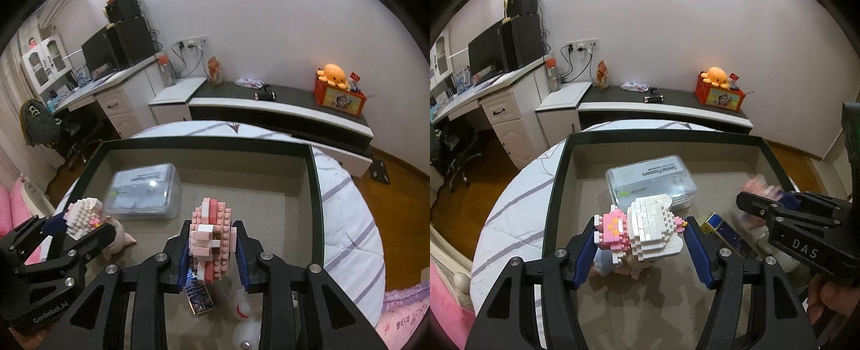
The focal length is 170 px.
* **the blue card pack at <725, 234> depth estimate (centimeters):** 15.0
* **the surface at <526, 164> depth estimate (centimeters):** 103.1
* **the dark-rimmed box at <559, 172> depth estimate (centimeters):** 14.7
* **the surface at <622, 251> depth estimate (centimeters):** 9.3
* **the surface at <752, 111> depth estimate (centimeters):** 121.0
